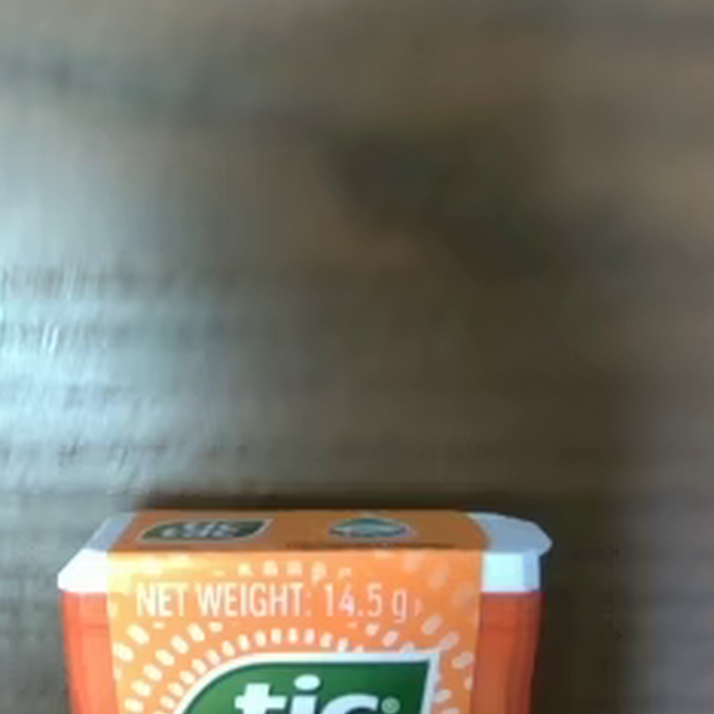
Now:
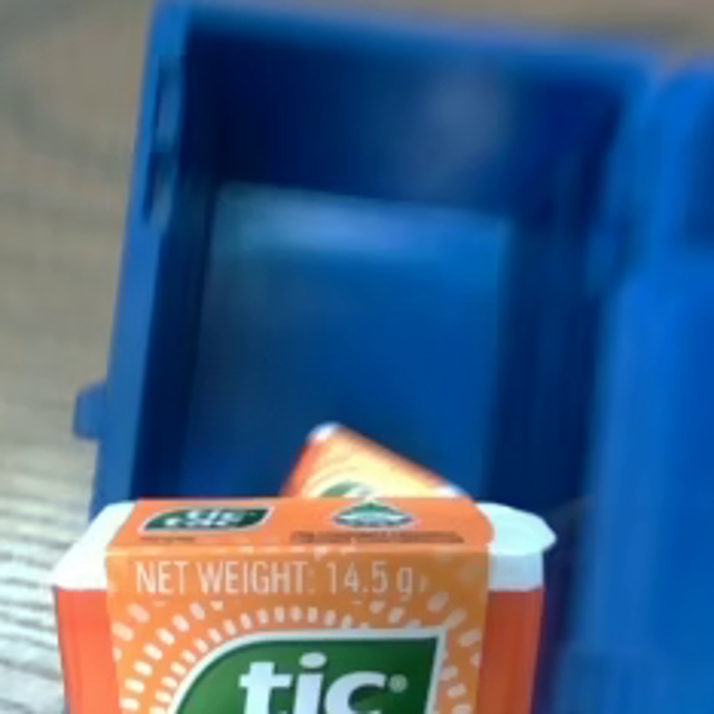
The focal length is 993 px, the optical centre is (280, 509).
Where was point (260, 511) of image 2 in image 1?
moved
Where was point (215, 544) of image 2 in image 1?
moved
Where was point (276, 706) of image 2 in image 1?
moved
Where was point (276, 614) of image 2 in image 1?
moved
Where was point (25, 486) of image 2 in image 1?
out of view
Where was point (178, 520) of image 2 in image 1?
moved
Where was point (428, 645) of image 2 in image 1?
moved
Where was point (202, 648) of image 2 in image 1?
moved
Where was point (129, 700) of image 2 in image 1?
moved
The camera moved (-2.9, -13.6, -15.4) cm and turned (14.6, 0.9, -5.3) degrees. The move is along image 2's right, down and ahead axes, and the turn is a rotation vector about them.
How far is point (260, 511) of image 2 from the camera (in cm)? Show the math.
Match in image 1: it moved, so can't triangulate
Depth ≈ 7.8 cm
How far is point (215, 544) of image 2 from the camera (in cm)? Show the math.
Match in image 1: it moved, so can't triangulate
Depth ≈ 7.1 cm
